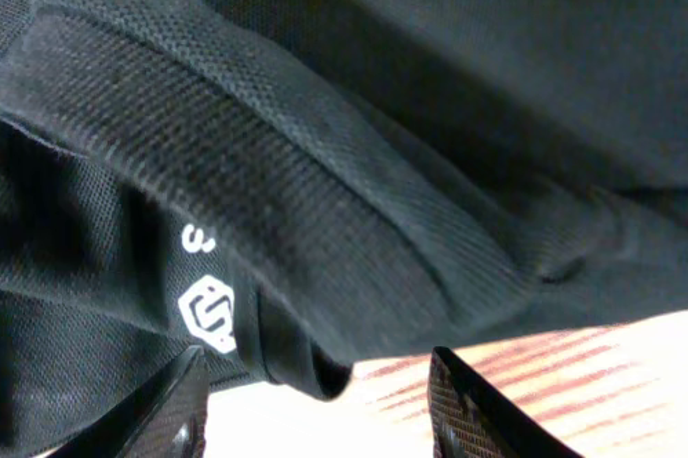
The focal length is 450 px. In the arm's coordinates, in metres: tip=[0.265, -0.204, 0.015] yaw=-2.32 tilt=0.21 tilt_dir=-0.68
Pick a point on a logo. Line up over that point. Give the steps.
Logo: at (206, 304)
Going straight down, the gripper lands at: (317, 368)
Offset right in the picture ≈ -0.027 m
Offset up in the picture ≈ 0.008 m
Picture right, in the arm's axes = (cos(yaw), sin(yaw)) = (cos(-2.32), sin(-2.32)) = (-0.681, -0.732)
Picture up, in the arm's axes = (-sin(yaw), cos(yaw)) = (0.732, -0.681)
Move = offset right × picture right + offset up × picture up = -0.027 × (-0.681, -0.732) + 0.008 × (0.732, -0.681) = (0.024, 0.014) m
New position = tip + move = (0.265, -0.204) + (0.024, 0.014) = (0.289, -0.190) m
Length of the move = √(0.024² + 0.014²) = 0.028 m
Lined up already (within 0.02 m)? 0.028 ≥ 0.02, so no
